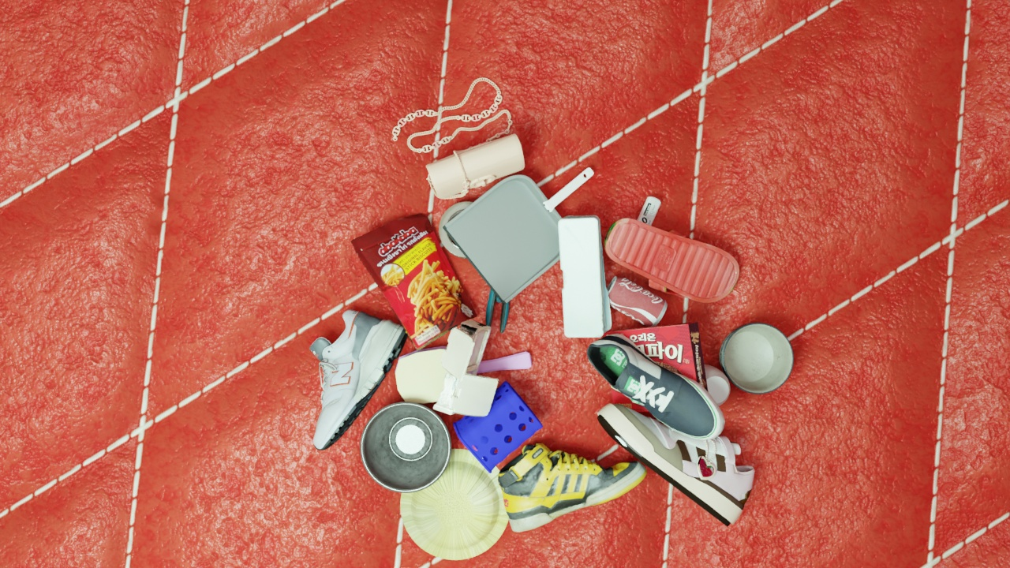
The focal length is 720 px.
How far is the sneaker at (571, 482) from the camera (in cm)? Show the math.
Opposite edges: (507, 513), (641, 464)
True span across the view ≈ 23.2 cm
Span in the image = √((641 - 507)² + (513 - 464)²) = 143 px
Distance from the camera = focal length × true span / span in the image = 720 × 23.2 / 143 = 116.8 cm
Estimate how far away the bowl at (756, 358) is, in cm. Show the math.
Opposite edges: (719, 358), (793, 358)
True span across the view ≈ 12.3 cm
Span in the image = 793 - 719 = 74 px
Distance from the camera = focal length × true span / span in the image = 720 × 12.3 / 74 = 119.7 cm
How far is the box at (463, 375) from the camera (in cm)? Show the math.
Opposite edges: (472, 319), (453, 414)
True span across the view ≈ 14.5 cm
Span in the image = √((472 - 453)² + (414 - 319)²) = 97 px
Distance from the camera = focal length × true span / span in the image = 720 × 14.5 / 97 = 107.6 cm
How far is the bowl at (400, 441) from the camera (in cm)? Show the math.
Opposite edges: (360, 447), (451, 447)
True span across the view ≈ 14.9 cm
Span in the image = 451 - 360 = 91 px
Distance from the camera = focal length × true span / span in the image = 720 × 14.9 / 91 = 117.9 cm
